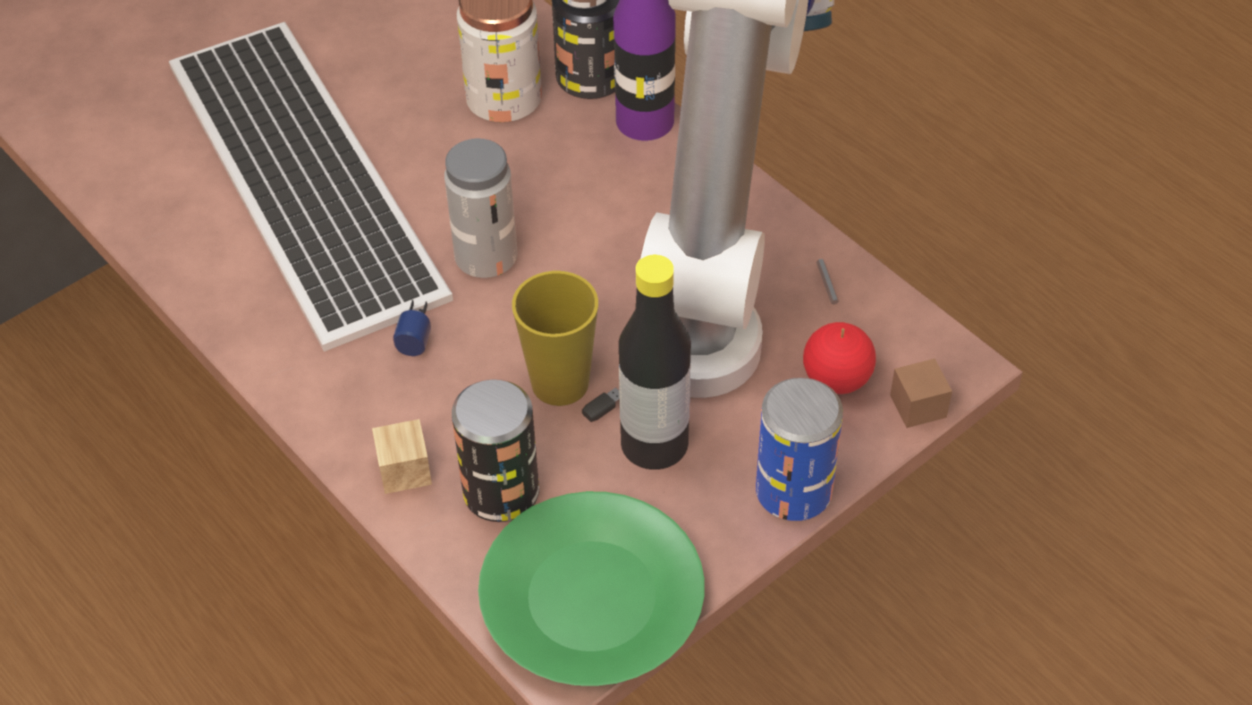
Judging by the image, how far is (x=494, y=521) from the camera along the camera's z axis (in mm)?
1549

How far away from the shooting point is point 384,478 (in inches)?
61.31

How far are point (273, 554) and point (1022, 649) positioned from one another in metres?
0.98

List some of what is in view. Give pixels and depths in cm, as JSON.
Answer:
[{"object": "can", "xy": [798, 448], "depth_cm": 146.6}, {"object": "plate", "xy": [591, 588], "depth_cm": 150.9}]

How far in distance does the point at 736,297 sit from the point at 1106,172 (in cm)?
147.0

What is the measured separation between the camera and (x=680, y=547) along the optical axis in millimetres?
1517

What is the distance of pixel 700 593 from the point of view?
4.874 ft

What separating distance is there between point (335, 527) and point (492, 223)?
887mm

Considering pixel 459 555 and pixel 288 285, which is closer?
pixel 459 555

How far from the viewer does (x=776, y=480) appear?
4.959 feet

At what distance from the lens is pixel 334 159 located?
180.7 centimetres

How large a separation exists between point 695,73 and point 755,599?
1.05 m

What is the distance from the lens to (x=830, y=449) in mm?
1482

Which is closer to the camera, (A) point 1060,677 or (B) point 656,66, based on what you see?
(B) point 656,66

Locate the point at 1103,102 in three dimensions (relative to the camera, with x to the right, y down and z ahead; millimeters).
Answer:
(768, -403, 2932)

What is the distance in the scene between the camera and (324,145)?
1823 mm

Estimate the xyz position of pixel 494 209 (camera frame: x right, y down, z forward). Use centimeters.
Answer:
(-12.0, -13.0, 165.5)

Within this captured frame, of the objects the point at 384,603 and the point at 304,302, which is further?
the point at 384,603
